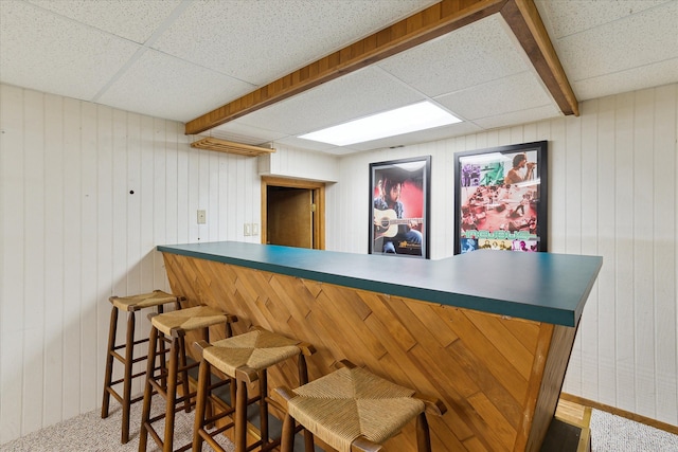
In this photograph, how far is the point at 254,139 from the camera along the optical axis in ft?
10.00

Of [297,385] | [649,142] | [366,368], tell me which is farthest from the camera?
[649,142]

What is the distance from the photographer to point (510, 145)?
2.65m

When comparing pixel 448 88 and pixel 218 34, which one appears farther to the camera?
pixel 448 88

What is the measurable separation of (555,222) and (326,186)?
8.01ft

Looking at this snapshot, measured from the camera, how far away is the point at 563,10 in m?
1.26

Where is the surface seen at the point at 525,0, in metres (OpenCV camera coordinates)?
(0.64, -0.78, 1.13)

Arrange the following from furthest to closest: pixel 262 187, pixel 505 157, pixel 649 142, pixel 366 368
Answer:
pixel 262 187, pixel 505 157, pixel 649 142, pixel 366 368

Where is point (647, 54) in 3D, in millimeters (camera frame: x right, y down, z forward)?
(1514, -841, 1614)

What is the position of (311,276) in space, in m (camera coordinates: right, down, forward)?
(-0.11, 0.21, 1.35)

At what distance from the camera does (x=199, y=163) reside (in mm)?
2865

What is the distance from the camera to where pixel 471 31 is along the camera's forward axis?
51.9 inches

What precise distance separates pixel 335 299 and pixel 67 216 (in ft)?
6.54

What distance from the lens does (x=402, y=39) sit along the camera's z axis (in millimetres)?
1333

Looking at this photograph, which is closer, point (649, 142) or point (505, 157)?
point (649, 142)

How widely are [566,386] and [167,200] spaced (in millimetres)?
3351

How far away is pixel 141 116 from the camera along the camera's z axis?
251 cm

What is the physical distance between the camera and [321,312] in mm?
1430

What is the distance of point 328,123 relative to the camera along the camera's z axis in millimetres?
2551

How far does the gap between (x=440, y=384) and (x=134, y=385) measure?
96.0 inches

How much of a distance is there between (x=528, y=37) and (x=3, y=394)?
3.33m

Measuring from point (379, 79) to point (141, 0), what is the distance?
1.10 meters

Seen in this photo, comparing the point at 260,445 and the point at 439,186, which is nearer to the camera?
the point at 260,445
